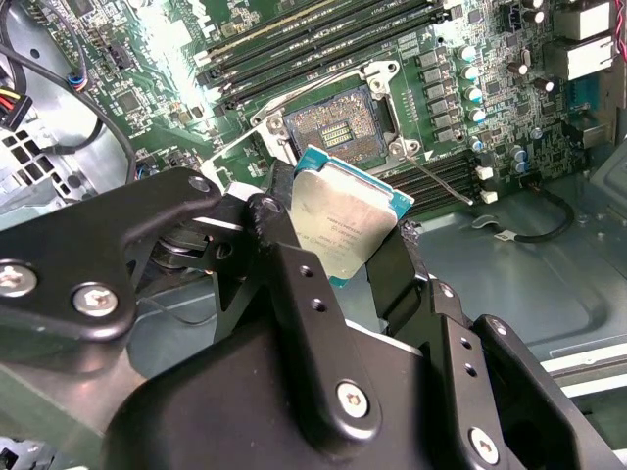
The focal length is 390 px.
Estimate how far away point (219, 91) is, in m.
0.245
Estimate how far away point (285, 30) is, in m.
0.232
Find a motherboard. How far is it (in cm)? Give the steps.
Position in the image: (471, 92)
Endpoints: (103, 109), (599, 109)
Apparent span = 599 - 103 = 496 px
True span ~ 32.4 cm
Depth = focal length * true span / apparent span = 390 * 32.4 / 496 = 25.5 cm
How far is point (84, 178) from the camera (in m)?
0.300
